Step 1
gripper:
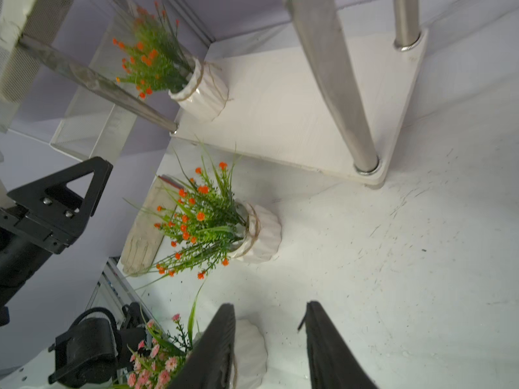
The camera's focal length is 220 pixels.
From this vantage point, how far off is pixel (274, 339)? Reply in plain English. 33.0 centimetres.
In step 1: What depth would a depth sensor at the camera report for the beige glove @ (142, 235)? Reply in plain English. 58.8 centimetres or so.
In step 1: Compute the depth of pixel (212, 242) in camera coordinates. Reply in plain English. It's roughly 27.4 centimetres from the lens.
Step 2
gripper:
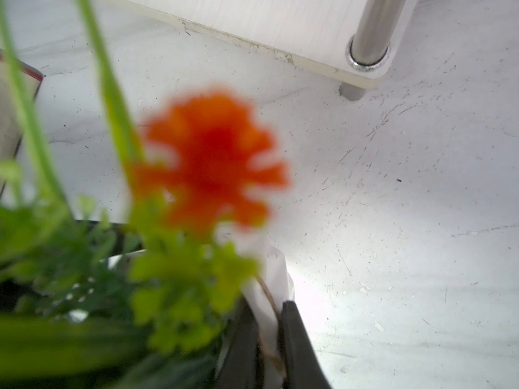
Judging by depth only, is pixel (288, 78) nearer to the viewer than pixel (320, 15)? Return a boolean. False
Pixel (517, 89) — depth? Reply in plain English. 19.0 centimetres.
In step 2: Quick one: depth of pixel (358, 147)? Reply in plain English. Its depth is about 22.4 centimetres.
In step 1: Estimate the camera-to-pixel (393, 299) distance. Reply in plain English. 25.9 centimetres from the camera.
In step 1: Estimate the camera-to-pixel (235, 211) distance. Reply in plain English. Its depth is about 30.2 centimetres.
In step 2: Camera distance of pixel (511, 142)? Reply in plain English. Depth: 19.1 centimetres.
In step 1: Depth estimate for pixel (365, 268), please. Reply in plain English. I'd say 28.4 centimetres.
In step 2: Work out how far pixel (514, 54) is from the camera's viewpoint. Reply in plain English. Close to 19.0 centimetres.
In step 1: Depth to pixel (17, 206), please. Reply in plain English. Approximately 23.3 centimetres.
